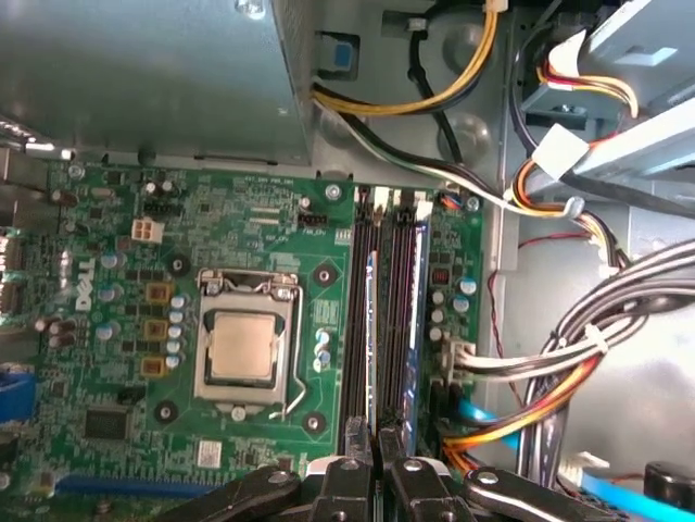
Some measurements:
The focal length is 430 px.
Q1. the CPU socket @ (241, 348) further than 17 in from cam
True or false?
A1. False

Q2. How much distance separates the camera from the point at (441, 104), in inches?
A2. Close to 7 in.

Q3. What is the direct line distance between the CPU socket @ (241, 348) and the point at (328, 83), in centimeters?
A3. That's roughly 15 cm.

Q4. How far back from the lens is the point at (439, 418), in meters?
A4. 0.20 m from the camera.

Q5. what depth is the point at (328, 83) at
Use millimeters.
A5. It's roughly 236 mm from the lens.

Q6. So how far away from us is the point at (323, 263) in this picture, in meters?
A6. 0.22 m, roughly.

